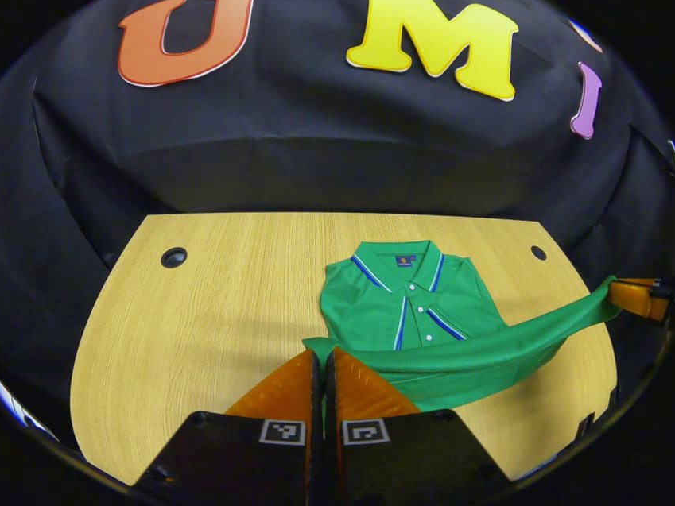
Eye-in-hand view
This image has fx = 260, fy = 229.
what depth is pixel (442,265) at 43.1 centimetres
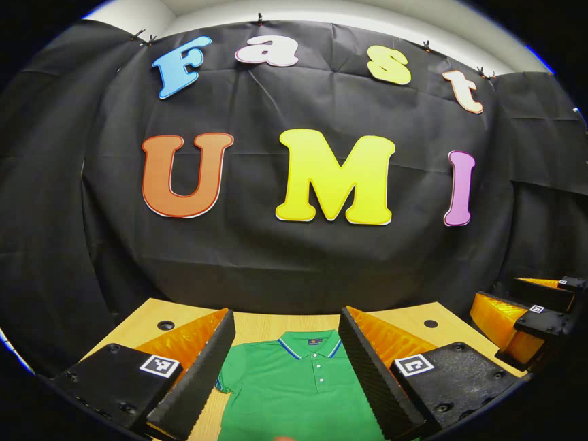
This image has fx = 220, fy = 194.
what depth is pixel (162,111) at 57.7 centimetres
